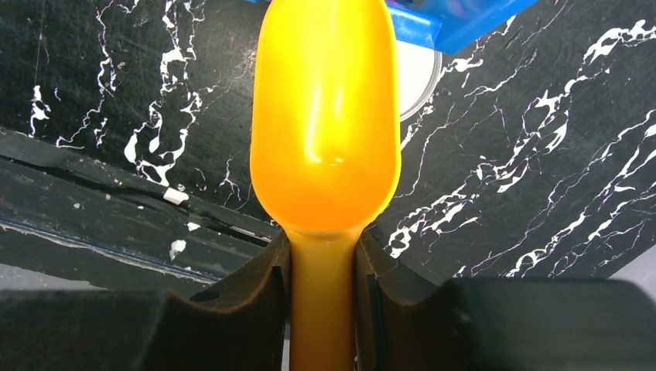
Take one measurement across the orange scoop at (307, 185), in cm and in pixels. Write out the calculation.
Physical size ≈ 5.5 cm
Endpoints: (253, 185), (397, 185)
Size in the image = 397 − 253 = 144 px
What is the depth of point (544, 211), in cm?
33.5
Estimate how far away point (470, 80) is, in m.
0.254
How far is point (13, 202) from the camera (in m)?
0.283
